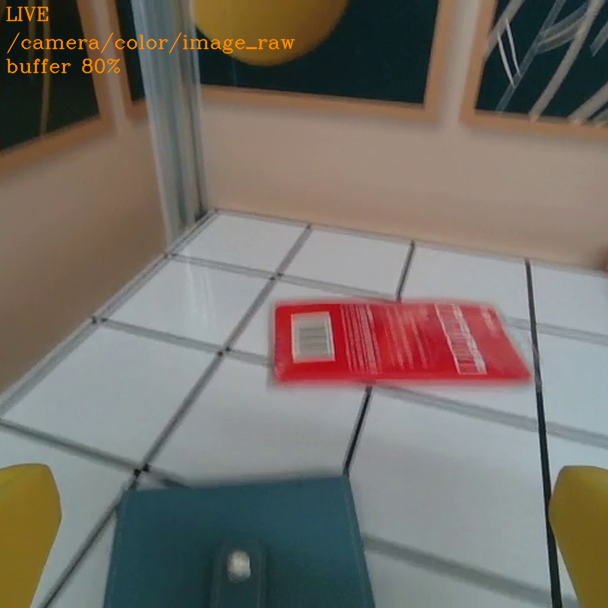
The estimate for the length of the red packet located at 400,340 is 16.3 cm.
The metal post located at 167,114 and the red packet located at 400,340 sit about 31.5 cm from each other.
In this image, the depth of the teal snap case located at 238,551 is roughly 20.3 cm.
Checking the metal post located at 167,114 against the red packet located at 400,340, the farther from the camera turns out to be the metal post.
